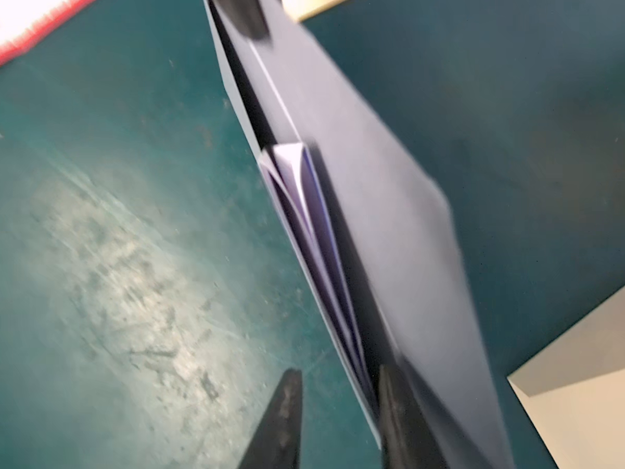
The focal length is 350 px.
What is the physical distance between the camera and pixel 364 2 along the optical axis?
0.234 meters

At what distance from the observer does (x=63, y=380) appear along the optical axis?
0.228m

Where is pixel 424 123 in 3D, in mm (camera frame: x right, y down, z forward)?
(79, -73, 235)

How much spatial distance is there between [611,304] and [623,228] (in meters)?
0.051

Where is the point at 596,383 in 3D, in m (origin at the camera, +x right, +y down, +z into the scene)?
(0.190, 0.091, 0.236)

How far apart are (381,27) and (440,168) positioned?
10.3 centimetres

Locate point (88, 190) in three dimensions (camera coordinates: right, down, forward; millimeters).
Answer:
(-142, -27, 229)

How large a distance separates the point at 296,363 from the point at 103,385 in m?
0.116

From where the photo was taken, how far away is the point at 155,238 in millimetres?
230

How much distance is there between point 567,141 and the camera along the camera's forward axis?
23.8cm

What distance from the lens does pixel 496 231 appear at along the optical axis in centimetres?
23.6

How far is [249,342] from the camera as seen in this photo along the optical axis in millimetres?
231

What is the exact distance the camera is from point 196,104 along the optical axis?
0.758 feet

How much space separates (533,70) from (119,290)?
0.316 meters

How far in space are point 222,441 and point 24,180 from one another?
0.195 m

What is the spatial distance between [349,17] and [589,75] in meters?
0.183

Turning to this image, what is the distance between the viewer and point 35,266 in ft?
0.747

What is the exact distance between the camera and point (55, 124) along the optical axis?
0.228 metres
